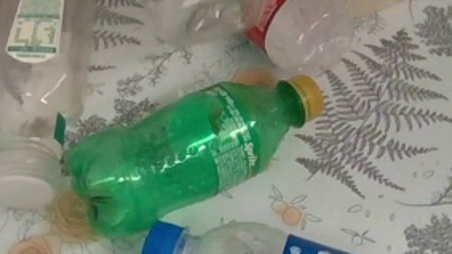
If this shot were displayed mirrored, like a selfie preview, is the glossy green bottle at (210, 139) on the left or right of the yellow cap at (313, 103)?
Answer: right
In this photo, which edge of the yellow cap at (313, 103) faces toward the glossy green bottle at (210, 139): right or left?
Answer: left
